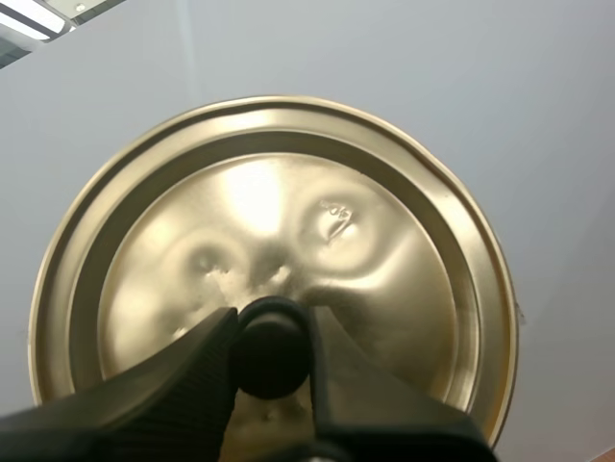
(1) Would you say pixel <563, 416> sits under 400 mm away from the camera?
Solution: no
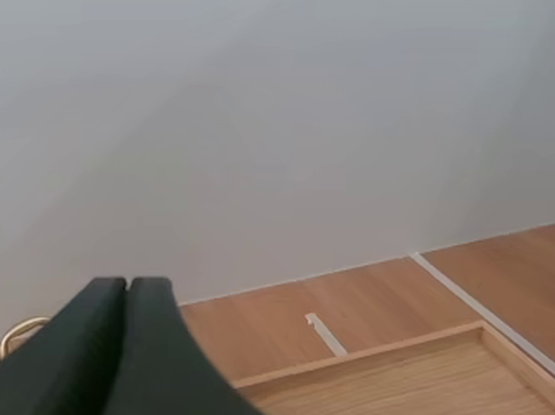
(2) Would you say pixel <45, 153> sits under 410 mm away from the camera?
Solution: no
